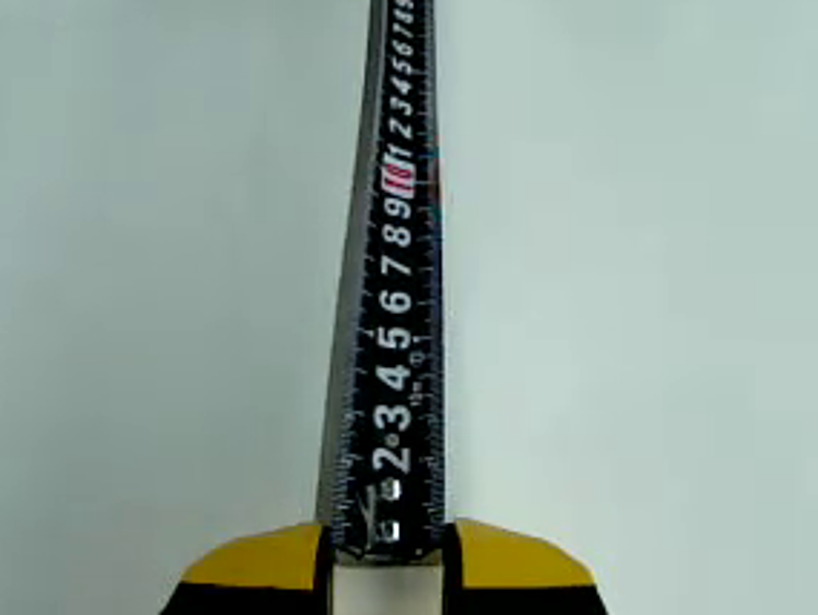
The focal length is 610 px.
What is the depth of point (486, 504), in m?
0.132
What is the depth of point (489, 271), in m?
0.167
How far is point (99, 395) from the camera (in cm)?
13.8
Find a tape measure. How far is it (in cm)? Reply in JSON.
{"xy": [383, 481], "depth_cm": 11.9}
